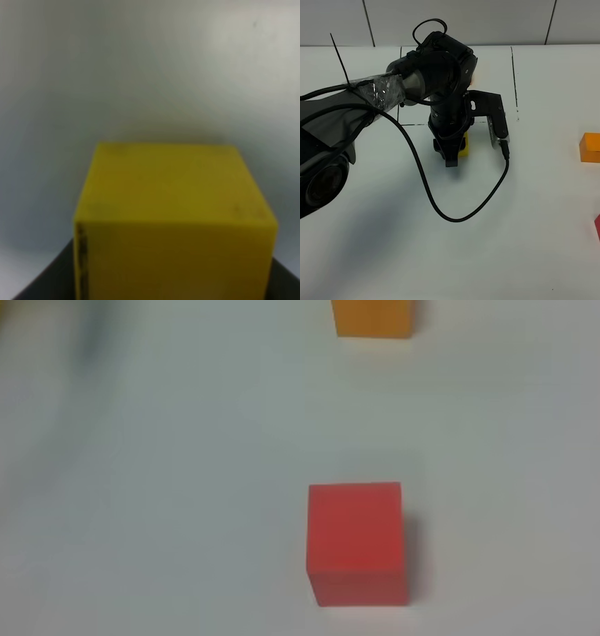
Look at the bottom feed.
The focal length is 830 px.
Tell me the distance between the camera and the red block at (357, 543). About 34.9 cm.
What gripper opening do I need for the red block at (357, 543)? About 4.1 cm.
